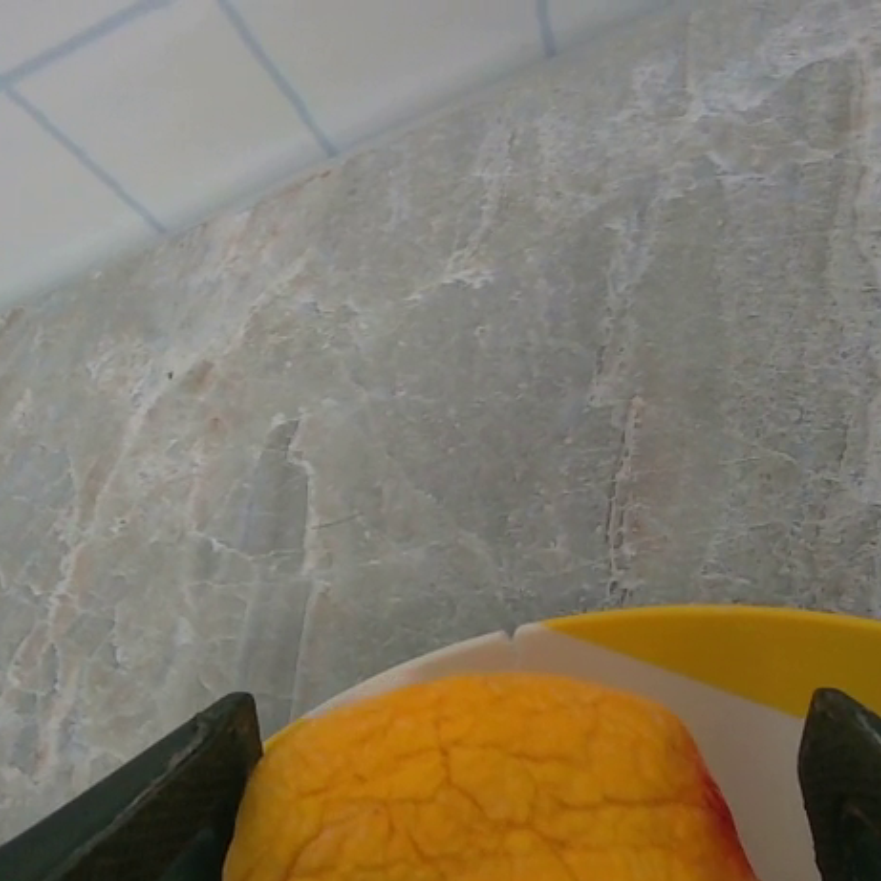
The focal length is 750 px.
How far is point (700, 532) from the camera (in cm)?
12.8
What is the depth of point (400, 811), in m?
0.073
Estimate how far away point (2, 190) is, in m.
0.206
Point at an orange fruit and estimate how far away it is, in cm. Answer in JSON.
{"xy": [513, 794], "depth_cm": 7.4}
